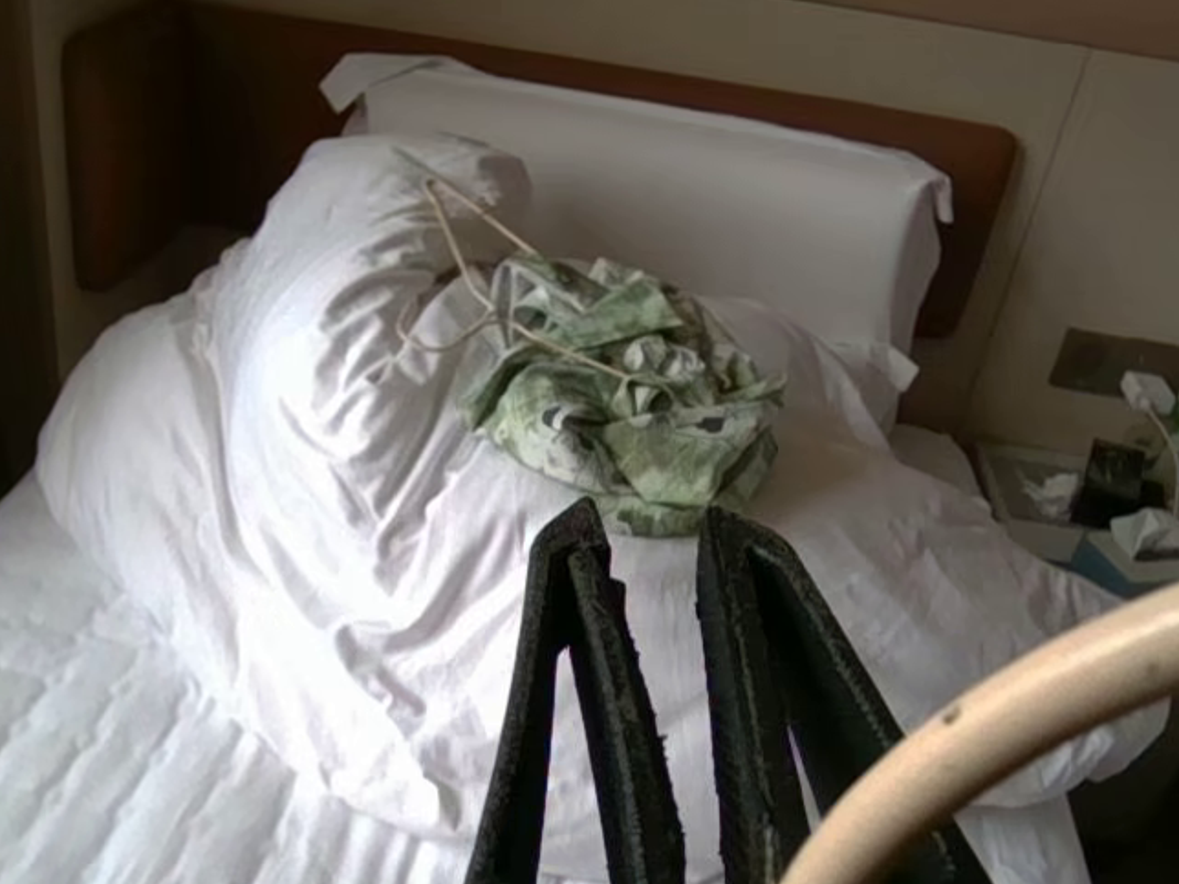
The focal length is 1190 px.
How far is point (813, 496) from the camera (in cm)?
103.7
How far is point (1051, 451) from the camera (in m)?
1.768
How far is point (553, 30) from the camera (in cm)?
145.2
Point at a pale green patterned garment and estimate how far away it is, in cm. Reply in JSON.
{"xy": [641, 432], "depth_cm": 94.4}
